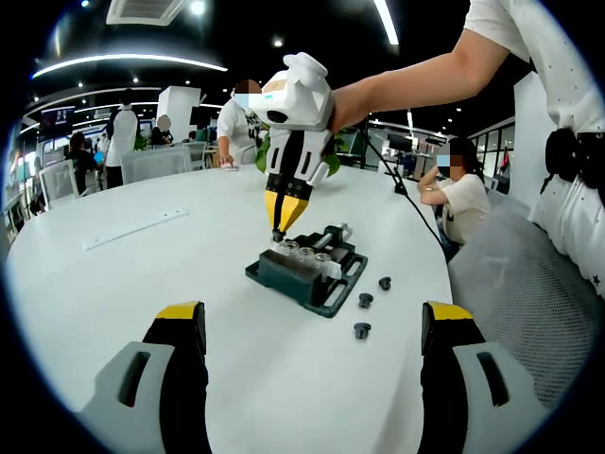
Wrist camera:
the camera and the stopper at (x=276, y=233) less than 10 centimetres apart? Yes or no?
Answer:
No.
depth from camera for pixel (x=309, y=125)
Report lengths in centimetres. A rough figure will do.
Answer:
The depth of pixel (x=309, y=125) is 20 centimetres.
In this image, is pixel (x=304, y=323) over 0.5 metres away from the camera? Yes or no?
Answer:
No.
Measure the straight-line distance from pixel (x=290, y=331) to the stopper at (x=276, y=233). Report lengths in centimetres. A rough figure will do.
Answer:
Between pixel (x=290, y=331) and the stopper at (x=276, y=233), the distance is 12 centimetres.
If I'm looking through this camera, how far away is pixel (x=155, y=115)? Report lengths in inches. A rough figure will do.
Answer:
The distance between the lens and pixel (x=155, y=115) is 152 inches.
